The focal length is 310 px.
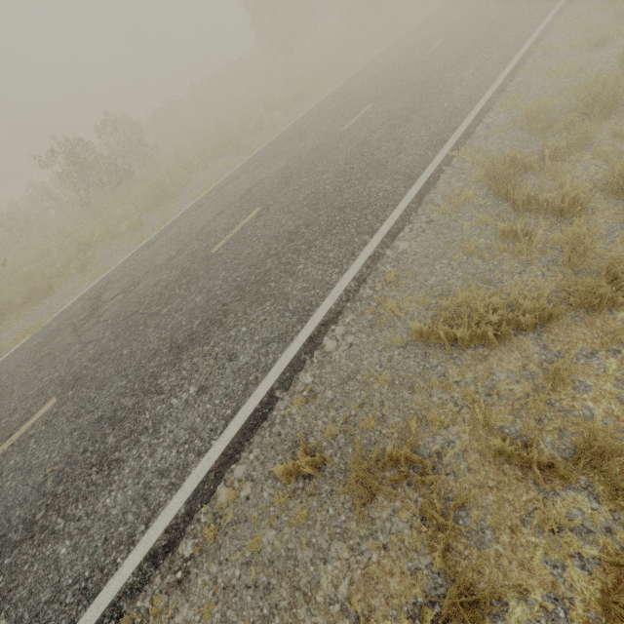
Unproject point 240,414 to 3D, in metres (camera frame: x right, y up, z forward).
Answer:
(-0.97, -1.39, 4.20)

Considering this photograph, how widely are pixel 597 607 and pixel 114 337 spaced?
24.5 feet

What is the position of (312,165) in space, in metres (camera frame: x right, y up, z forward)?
(0.01, 4.06, 8.62)

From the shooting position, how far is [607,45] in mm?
7914

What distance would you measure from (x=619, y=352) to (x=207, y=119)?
2248cm

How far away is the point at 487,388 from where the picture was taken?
3500 mm

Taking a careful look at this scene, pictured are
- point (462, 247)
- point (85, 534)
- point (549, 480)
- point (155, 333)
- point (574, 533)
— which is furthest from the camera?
point (155, 333)

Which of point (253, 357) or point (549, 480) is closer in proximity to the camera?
point (549, 480)

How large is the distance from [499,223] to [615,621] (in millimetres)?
4430

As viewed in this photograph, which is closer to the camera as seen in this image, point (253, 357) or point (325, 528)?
point (325, 528)

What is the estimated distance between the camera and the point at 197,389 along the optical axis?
4695 mm

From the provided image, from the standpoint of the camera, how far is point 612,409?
3.03 m

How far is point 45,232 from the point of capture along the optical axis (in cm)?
1434

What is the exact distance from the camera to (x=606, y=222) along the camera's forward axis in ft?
14.5

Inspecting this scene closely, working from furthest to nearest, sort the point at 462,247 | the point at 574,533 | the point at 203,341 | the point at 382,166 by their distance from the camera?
the point at 382,166 > the point at 203,341 > the point at 462,247 > the point at 574,533

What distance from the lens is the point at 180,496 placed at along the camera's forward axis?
3732mm

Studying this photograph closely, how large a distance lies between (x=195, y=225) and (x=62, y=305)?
4.43 meters

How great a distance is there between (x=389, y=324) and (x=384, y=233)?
202 centimetres

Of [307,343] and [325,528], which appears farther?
[307,343]

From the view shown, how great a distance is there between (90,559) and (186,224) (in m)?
7.77

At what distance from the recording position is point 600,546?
2.49m

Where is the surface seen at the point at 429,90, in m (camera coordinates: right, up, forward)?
(3.54, 6.68, 9.40)
